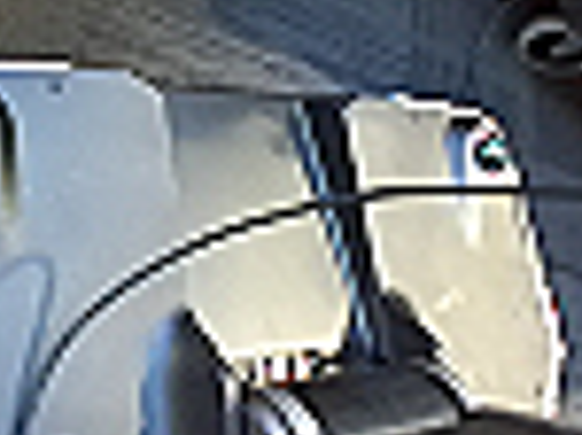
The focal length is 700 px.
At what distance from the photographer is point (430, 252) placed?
27.47 inches

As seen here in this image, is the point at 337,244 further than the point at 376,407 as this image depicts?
Yes

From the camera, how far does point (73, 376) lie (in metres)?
0.455

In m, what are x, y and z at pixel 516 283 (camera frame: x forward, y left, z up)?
(0.764, -0.225, -0.066)

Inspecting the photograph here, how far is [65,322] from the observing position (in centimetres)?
46.0

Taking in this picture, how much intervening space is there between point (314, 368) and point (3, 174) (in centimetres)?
30.7

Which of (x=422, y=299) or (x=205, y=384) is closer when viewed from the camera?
(x=205, y=384)

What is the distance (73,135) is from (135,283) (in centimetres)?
12.8

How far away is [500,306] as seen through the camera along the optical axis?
29.20 inches

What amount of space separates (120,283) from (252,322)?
158 millimetres

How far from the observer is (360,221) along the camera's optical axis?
0.660m

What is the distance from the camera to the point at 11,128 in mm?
467

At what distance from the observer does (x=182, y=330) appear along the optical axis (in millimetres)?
511

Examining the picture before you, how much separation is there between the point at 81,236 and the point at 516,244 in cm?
48.2

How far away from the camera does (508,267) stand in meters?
0.763

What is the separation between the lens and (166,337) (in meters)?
0.504

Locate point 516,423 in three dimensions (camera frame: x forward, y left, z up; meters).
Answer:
(0.472, -0.137, -0.128)

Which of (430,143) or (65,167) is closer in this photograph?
(65,167)

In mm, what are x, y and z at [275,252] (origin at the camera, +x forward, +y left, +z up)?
(624, 15, -31)

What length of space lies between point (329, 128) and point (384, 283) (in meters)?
0.157

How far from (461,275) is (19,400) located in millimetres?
445
